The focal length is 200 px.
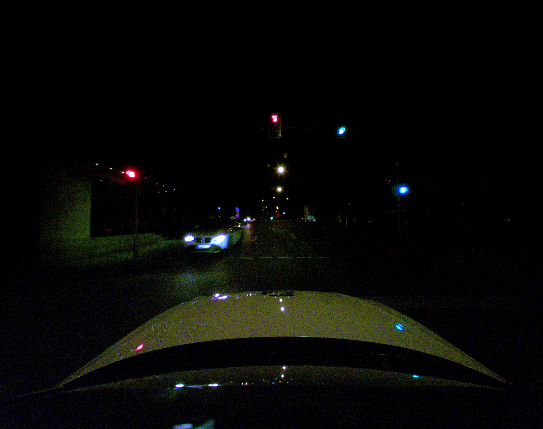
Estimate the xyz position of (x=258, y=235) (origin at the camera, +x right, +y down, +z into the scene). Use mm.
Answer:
(-1285, 1668, 15319)

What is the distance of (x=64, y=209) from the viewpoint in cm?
646

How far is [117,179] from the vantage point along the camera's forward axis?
339 inches

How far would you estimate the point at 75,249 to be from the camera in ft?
22.2

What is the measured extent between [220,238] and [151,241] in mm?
5140

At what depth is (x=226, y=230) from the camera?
873 cm

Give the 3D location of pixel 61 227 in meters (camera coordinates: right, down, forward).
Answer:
(-6.68, 0.45, 6.35)

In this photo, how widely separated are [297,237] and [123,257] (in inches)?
386

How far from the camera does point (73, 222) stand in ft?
22.1

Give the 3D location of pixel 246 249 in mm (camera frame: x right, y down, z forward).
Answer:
(-1310, 1604, 9091)

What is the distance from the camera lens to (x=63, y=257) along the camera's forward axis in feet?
21.0

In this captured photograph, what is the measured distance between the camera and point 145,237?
1038cm

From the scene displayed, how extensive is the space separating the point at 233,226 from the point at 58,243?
5.77 metres

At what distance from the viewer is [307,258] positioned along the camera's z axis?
713cm

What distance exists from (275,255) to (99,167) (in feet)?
22.7

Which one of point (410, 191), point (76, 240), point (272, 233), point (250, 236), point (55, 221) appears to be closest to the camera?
point (55, 221)

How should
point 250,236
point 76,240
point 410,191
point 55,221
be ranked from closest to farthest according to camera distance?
point 55,221 → point 76,240 → point 250,236 → point 410,191

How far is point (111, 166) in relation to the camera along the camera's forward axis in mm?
6824

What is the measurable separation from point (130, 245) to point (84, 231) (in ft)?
7.73

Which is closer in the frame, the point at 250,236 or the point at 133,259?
the point at 133,259

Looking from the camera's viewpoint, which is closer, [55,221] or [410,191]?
[55,221]

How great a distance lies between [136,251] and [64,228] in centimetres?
211

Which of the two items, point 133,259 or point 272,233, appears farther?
point 272,233
